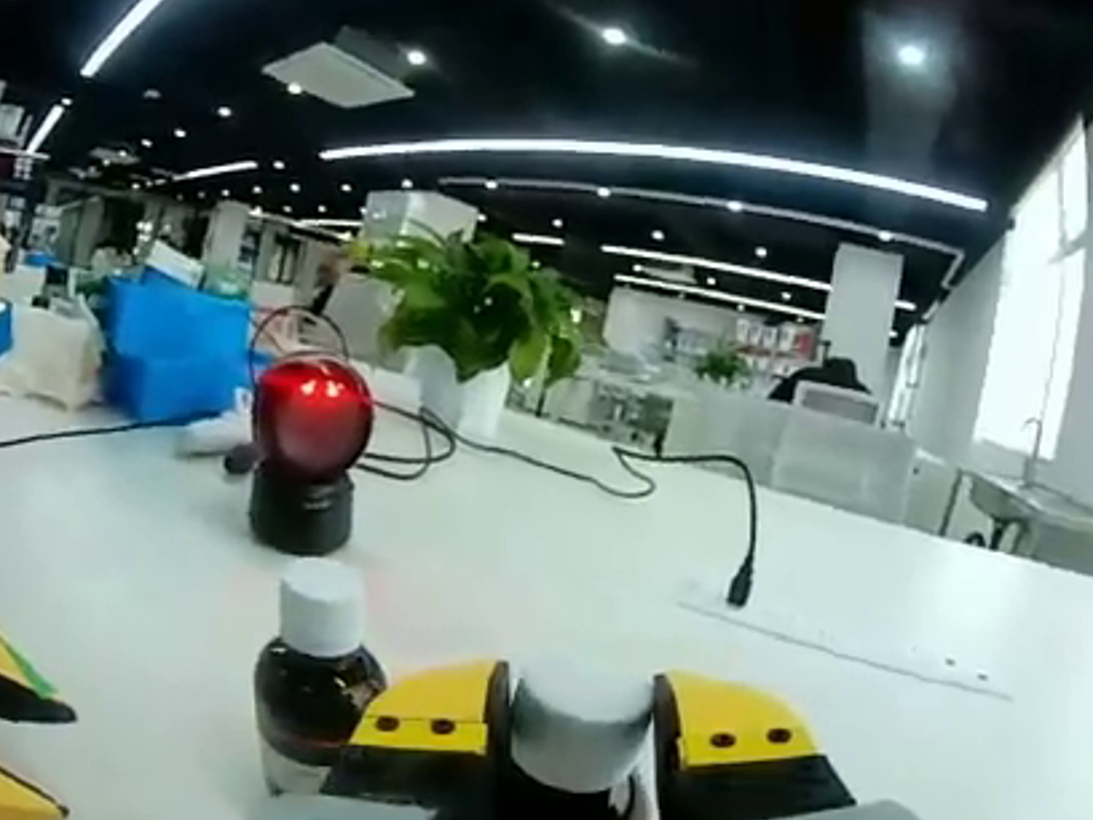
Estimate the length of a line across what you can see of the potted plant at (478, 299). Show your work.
Actual span ≈ 21.1 cm
Opposite edges: (416, 346), (532, 259)
Span in pixels = √((532 − 416)² + (346 − 259)²) = 145 px
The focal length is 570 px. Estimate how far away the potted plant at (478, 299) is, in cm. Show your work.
Depth = focal length × actual span ÷ span in pixels = 570 × 21.1 ÷ 145 = 82.9 cm
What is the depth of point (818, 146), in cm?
349.0
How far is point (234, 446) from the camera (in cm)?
46.4
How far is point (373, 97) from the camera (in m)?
3.597
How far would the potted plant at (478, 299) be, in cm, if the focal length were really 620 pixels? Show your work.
Depth = focal length × actual span ÷ span in pixels = 620 × 21.1 ÷ 145 = 90.2 cm
